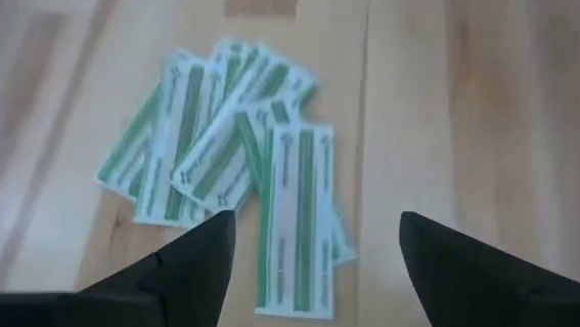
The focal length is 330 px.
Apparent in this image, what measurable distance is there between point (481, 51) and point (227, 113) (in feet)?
0.47

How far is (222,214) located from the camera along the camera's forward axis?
102 millimetres

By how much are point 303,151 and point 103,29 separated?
0.513 feet

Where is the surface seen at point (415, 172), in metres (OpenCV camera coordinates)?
(0.062, 0.005, 0.164)

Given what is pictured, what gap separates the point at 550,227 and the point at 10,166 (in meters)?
0.28

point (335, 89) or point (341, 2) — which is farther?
point (341, 2)

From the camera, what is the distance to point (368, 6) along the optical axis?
201 mm

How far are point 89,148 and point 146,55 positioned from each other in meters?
0.07

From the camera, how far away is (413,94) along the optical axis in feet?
0.59

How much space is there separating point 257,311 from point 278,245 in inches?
1.19

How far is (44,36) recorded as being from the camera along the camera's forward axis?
216 mm

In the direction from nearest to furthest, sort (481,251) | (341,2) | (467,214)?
1. (481,251)
2. (467,214)
3. (341,2)

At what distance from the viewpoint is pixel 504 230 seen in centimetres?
15.1

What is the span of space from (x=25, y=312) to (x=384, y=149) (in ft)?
0.51

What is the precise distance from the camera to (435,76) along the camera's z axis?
0.18 metres

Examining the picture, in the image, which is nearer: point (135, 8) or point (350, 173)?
point (350, 173)

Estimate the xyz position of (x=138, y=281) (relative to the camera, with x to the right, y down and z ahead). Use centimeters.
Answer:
(-2.8, 2.2, 6.1)

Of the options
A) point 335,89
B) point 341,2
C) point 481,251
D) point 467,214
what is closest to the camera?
point 481,251

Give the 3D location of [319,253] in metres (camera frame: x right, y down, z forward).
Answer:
(0.014, 0.042, 0.154)

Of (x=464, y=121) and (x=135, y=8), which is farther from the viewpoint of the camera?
(x=135, y=8)

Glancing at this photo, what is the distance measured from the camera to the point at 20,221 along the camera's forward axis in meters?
0.17

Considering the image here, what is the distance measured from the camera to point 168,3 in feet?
0.71

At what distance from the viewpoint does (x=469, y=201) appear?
0.16m
